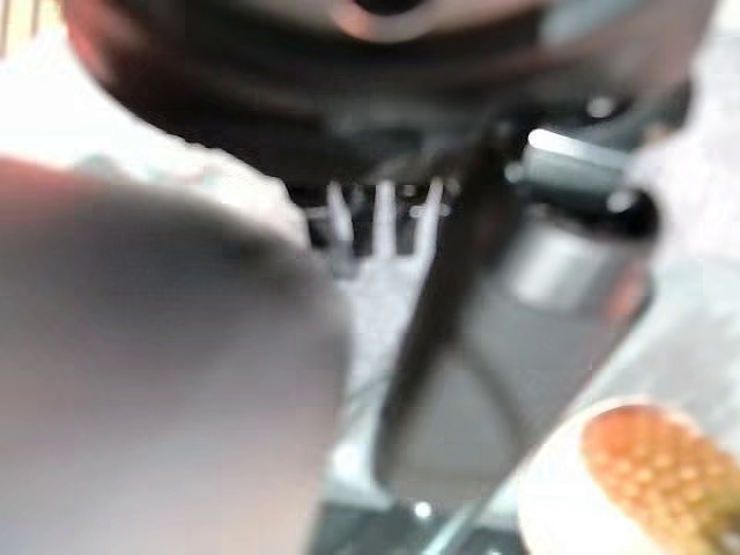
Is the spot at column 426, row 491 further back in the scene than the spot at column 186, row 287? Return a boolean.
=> true
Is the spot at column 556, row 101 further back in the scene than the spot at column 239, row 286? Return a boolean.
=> false
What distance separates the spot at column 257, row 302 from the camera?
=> 7.5 cm.
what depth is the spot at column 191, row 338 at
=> Close to 7.1 cm.
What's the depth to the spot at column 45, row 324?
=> 6.2 cm.
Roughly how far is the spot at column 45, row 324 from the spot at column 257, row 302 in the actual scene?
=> Straight line: 3.6 cm.
